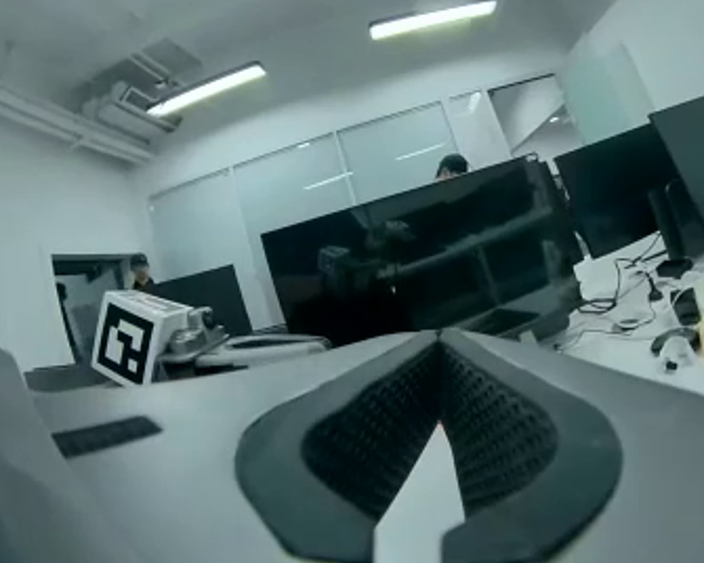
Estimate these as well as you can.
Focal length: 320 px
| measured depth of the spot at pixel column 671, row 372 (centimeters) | 38.4 |
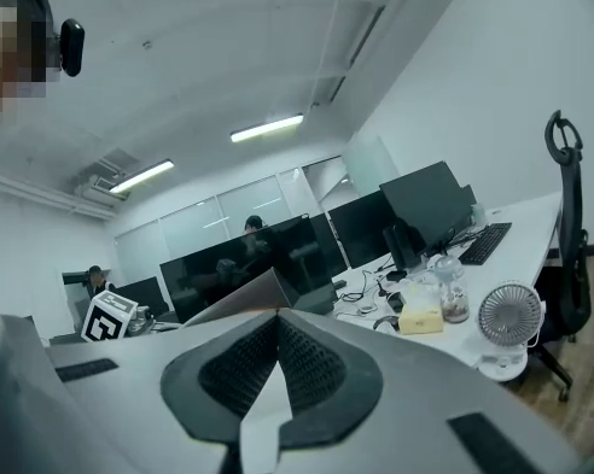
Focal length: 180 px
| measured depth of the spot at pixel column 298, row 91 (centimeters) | 275.9 |
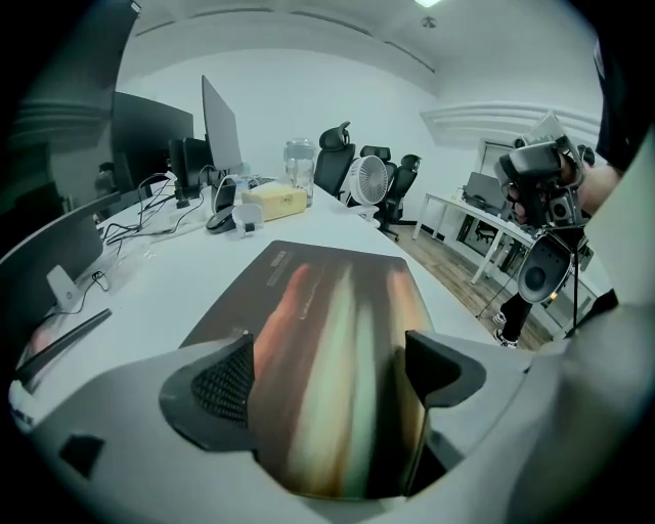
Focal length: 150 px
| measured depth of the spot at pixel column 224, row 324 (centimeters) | 11.1 |
